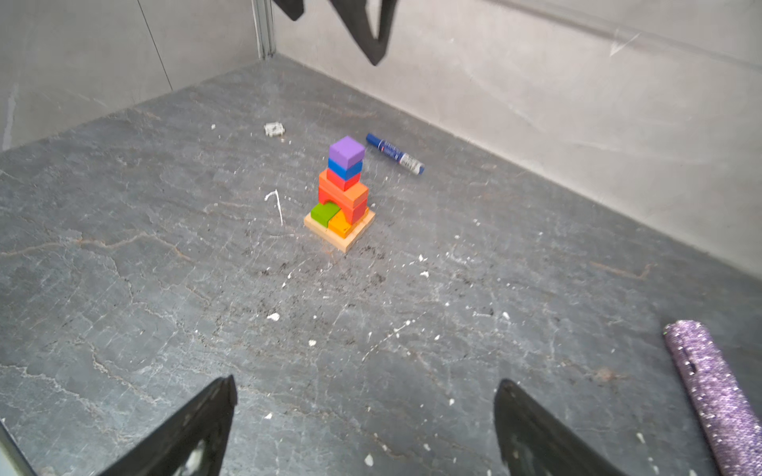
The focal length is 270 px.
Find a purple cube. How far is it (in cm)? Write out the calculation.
Pixel: (347, 151)
Endpoints: (334, 143), (359, 161)
Size in pixels = √((359 - 334)² + (161 - 143)²) = 31 px
Actual size ≈ 3.4 cm
Depth = focal length · actual size / size in pixels = 270 · 3.4 / 31 = 29.6 cm
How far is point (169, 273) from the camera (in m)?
0.317
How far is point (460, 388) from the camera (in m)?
0.284
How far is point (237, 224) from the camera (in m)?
0.371
